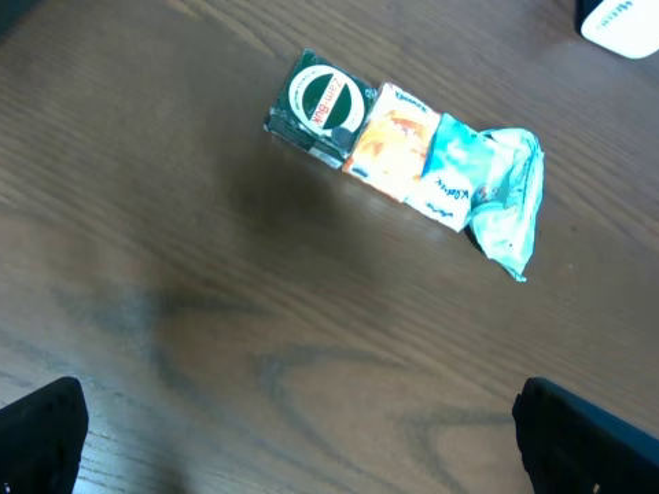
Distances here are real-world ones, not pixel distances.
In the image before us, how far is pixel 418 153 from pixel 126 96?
20.0 centimetres

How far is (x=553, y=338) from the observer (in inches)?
14.05

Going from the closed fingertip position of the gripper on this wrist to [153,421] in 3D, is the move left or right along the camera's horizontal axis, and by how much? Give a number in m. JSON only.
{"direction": "left", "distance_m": 0.092}

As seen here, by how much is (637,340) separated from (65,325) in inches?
16.98

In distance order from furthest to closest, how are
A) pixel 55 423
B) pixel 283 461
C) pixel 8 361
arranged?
pixel 283 461 > pixel 8 361 > pixel 55 423

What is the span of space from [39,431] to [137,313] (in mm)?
186

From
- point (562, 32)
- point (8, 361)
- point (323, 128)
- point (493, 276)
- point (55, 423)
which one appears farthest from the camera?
point (562, 32)

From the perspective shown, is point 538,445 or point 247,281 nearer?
point 538,445

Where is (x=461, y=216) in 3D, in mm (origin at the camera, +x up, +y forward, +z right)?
(22, 328, 94)

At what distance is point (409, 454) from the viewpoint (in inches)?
11.53

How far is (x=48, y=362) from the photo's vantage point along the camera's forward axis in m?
0.232

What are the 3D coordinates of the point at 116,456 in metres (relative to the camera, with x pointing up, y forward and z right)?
(-0.114, 0.233, -0.116)

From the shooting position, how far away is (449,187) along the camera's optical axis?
32.2cm

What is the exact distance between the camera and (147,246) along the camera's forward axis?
0.265 meters

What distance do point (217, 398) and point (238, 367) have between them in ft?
0.071

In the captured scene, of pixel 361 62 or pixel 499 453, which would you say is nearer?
pixel 499 453

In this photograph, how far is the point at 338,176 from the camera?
0.324 m

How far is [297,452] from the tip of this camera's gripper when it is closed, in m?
0.196

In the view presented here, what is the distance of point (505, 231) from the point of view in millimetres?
330

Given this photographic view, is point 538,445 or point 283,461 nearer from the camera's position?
point 538,445

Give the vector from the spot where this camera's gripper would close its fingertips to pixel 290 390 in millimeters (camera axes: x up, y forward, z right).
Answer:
(-55, 181, -17)

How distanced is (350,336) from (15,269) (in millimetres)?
205

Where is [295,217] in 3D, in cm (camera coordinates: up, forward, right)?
(2.0, 30.4, -2.3)

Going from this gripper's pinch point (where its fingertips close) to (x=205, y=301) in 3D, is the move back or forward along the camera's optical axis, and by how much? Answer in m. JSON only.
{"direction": "forward", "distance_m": 0.175}

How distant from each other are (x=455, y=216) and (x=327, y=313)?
0.117 metres

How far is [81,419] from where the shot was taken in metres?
0.092

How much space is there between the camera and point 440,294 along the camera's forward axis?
0.331 m
